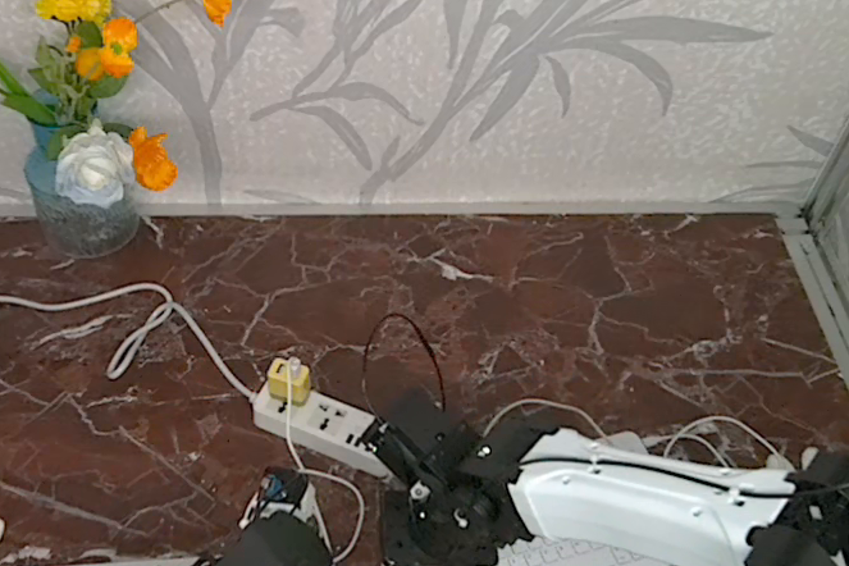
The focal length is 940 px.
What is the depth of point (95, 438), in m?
1.020
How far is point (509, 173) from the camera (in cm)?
123.9
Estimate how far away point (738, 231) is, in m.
1.219
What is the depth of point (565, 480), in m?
0.611
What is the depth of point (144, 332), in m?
1.106
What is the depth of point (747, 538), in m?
0.503
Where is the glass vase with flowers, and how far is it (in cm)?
(86, 174), 90.1 cm
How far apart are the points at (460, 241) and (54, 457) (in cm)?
55.8
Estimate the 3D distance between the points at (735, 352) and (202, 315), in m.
0.626
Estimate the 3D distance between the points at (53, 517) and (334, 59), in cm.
59.9
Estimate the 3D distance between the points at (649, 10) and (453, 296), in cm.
39.3
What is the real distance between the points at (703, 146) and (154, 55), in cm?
69.9
